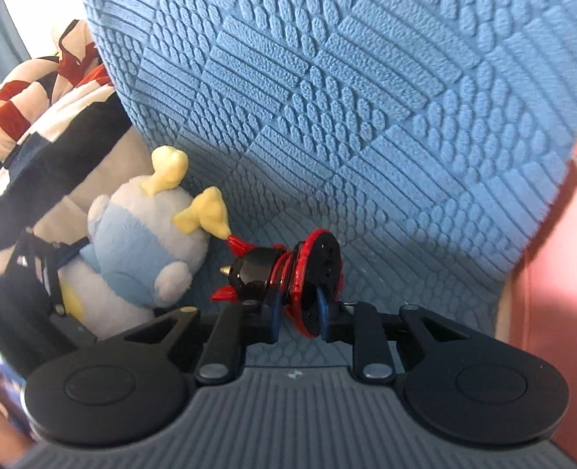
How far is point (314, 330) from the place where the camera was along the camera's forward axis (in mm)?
124

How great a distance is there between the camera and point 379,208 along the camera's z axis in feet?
0.66

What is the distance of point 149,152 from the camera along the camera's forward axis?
25.5cm

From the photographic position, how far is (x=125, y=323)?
0.19 m

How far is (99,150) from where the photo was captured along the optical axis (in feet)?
0.80

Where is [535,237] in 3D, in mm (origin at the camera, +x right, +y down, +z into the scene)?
(184, 5, 147)

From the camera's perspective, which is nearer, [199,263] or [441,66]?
[441,66]

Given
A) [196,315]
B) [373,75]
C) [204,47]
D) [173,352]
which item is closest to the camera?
[173,352]

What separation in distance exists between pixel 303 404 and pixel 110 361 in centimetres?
4.7

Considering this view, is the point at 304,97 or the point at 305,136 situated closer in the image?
the point at 304,97

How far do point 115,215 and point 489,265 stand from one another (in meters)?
0.30

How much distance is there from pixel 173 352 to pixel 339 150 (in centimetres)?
15.5

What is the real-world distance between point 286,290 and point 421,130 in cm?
11.1

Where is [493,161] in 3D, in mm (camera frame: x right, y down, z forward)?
(111, -38, 116)

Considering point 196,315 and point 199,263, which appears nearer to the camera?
point 196,315

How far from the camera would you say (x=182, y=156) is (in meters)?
0.22

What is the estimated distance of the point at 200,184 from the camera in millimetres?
285

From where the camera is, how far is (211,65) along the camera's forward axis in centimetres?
15.8

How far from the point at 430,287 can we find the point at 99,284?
0.27 meters

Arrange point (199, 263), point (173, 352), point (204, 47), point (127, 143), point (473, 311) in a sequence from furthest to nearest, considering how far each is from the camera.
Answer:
point (127, 143), point (199, 263), point (473, 311), point (204, 47), point (173, 352)

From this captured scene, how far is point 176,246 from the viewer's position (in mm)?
215

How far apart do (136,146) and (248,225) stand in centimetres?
15.8

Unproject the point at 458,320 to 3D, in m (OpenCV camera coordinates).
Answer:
(0.130, 0.068, 0.178)
